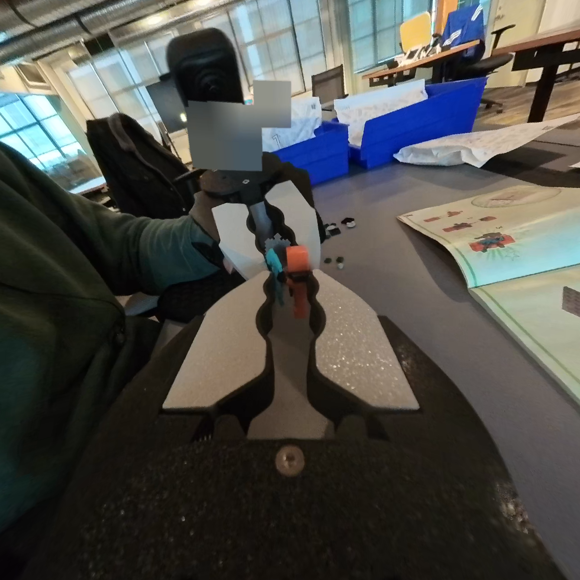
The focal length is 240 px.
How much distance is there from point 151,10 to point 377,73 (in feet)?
14.01

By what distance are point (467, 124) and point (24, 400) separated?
0.86m

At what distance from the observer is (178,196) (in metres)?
1.22

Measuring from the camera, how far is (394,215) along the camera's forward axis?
39.1 cm

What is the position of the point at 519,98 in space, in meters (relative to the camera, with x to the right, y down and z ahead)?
(3.199, -2.668, 3.398)

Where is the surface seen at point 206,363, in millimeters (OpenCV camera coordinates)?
(-26, 23, 75)

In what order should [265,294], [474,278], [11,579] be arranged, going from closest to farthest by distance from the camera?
1. [265,294]
2. [11,579]
3. [474,278]

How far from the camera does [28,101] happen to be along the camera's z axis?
4940 millimetres

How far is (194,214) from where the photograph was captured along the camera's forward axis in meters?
0.19

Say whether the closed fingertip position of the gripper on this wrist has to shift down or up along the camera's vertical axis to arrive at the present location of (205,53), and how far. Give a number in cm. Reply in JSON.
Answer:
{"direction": "up", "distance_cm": 14.0}

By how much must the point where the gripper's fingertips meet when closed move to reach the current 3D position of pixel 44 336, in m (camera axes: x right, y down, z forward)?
(-0.196, 0.046, 0.050)

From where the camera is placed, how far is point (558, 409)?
151mm

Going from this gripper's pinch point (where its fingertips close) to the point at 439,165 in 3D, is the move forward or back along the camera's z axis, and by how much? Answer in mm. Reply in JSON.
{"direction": "forward", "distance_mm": 346}

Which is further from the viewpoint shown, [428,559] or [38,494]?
[38,494]

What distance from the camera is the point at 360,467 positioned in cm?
4.8

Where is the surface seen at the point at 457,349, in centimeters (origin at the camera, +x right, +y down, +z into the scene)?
(13.6, 4.8, 19.7)

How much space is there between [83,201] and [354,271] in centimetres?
36.7

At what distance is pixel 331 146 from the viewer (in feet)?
1.81

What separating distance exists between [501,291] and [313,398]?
9.41 inches

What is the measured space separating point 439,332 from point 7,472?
0.32 metres

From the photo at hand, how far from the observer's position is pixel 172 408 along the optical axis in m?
0.06

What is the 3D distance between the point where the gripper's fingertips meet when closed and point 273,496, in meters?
0.11

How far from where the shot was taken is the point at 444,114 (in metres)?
0.54

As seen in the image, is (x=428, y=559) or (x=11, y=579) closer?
(x=428, y=559)

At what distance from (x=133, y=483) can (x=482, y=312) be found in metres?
0.26

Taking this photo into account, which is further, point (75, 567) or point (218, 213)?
point (218, 213)

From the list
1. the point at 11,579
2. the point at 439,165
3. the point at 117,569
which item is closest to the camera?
the point at 117,569
